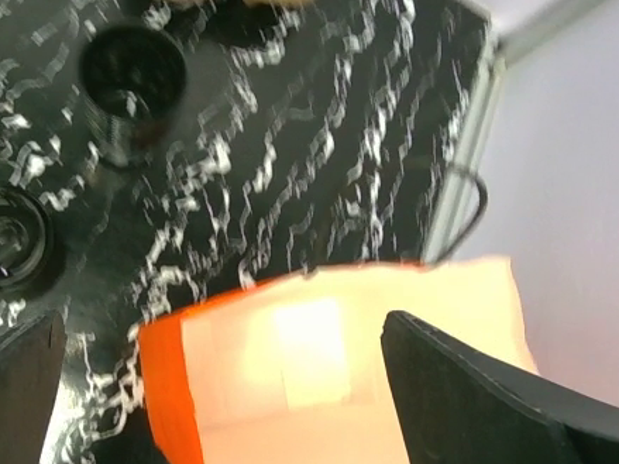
Query: What about the orange paper bag at pixel (x=271, y=409), within 10 inches of the jaw tips? Reply YES or NO.
Result: NO.
